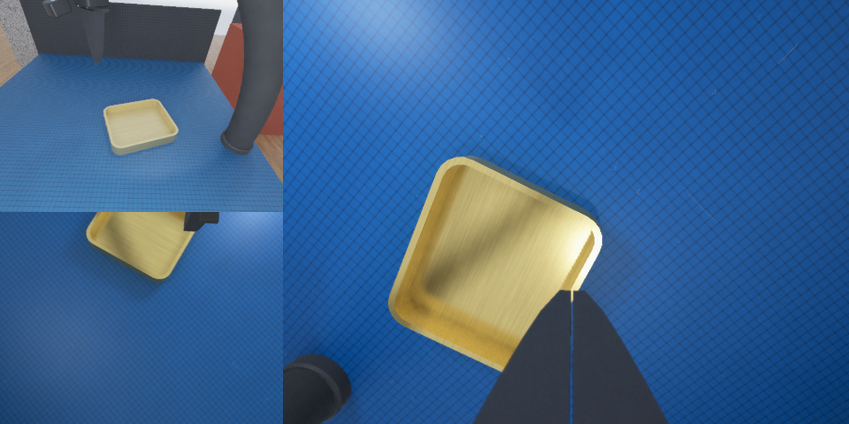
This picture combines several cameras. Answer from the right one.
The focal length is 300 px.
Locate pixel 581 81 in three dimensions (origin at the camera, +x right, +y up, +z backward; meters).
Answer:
(0.015, 0.129, -0.300)

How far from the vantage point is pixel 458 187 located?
1.072ft

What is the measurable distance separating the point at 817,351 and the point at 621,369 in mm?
405

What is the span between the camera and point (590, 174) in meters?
0.32

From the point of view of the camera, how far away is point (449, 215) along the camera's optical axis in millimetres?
334

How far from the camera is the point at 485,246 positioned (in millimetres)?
339

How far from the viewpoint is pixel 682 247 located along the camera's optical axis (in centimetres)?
33.0

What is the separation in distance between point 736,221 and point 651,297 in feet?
0.41

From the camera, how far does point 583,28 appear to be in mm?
290

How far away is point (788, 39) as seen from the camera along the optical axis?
0.928 feet

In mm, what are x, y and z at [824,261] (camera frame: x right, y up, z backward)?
(276, -53, -325)

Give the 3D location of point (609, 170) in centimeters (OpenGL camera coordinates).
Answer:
(4.5, 4.4, -31.7)

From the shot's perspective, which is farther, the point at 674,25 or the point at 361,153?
the point at 361,153

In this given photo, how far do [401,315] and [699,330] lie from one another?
0.34m

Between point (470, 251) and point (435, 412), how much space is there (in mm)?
235

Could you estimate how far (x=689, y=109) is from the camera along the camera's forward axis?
0.30 meters

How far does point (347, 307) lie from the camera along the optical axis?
37.0 cm

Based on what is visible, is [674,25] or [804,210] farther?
[804,210]

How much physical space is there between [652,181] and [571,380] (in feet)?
0.86

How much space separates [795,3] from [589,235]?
28.7 cm
